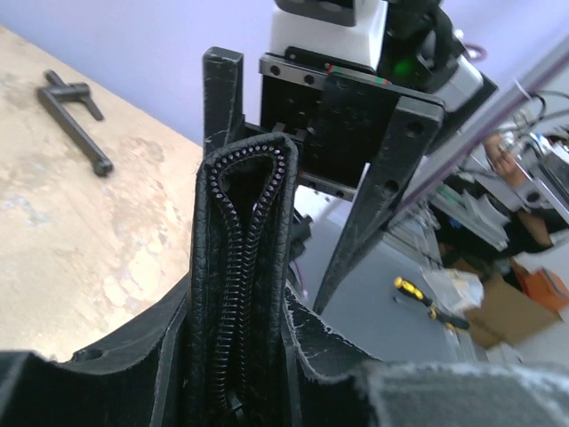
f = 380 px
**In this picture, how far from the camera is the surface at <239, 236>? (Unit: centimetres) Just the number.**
9.4

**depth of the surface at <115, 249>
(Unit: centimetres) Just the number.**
51.1

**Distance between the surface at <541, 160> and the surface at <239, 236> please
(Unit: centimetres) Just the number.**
79.5

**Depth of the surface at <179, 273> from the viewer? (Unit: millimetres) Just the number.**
547

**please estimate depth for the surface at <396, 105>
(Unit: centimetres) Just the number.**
19.8

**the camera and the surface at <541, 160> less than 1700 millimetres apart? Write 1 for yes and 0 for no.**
1

